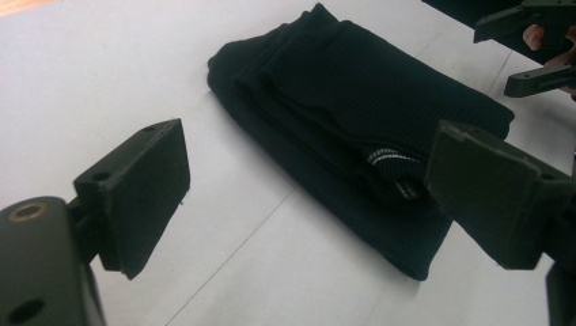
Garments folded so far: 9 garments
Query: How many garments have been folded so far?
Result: 9 garments
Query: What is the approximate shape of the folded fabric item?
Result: Roughly rectangular
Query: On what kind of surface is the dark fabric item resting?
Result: It is resting on a flat white surface.
Query: Where along the depth axis is the spot at pixel (x=333, y=118), counting from the camera?
Result: ~22.3 centimeters
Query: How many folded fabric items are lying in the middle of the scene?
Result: One
